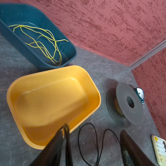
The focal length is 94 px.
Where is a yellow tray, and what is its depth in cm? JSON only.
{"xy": [51, 100], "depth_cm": 29.4}
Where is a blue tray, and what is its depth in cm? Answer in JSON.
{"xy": [6, 14], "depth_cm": 29.6}
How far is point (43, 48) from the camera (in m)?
0.35
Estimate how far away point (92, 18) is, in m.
0.43
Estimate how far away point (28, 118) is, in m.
0.24
